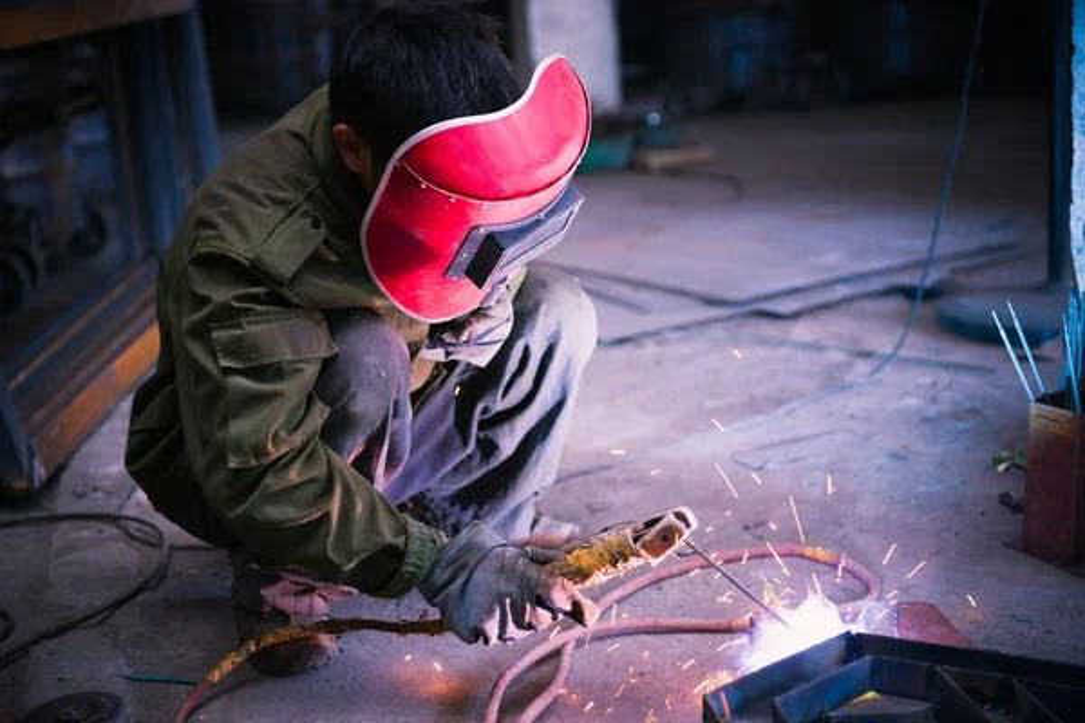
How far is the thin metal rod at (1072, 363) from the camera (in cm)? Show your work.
Edges: (1072, 327), (1076, 412)
Real size ≈ 17.7 cm
Size in the image = √((1076 − 1072)² + (412 − 327)²) = 85 px
Focal length ≈ 1100 px
Depth = focal length × real size / size in the image = 1100 × 17.7 / 85 = 229.1 cm
